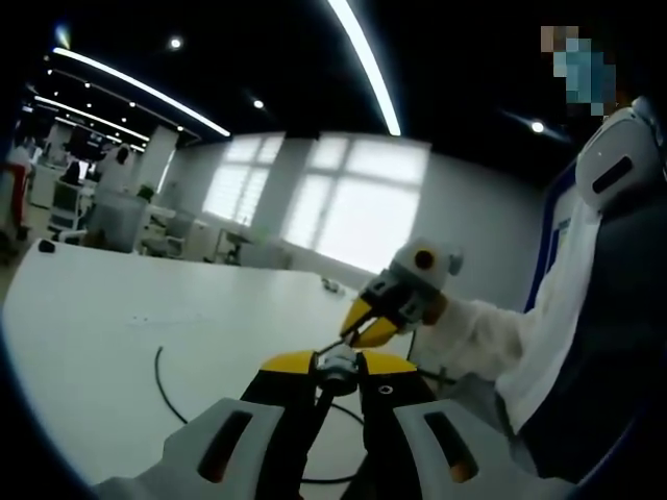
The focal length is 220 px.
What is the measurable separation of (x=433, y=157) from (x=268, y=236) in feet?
8.03

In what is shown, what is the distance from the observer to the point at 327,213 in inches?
108.67

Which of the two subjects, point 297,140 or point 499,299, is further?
point 297,140

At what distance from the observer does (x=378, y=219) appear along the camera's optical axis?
250.9 cm

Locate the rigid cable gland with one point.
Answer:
(336, 367)

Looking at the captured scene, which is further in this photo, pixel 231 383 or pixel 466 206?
pixel 466 206

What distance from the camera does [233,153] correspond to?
3.63 meters

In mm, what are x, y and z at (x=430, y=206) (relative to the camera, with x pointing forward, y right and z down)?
(2268, 1059, -492)

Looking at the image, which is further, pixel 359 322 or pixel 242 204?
pixel 242 204

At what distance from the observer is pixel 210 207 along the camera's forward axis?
3698 millimetres

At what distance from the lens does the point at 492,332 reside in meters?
0.26

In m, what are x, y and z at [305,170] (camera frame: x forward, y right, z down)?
(2.956, -0.426, -1.139)

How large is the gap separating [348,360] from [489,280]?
2.46 metres

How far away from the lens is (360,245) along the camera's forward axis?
8.423ft

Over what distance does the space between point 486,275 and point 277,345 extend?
222.5cm

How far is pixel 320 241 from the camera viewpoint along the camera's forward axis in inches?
108.85

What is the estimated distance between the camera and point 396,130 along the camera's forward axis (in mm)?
2112

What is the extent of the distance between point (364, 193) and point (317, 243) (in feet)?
2.80
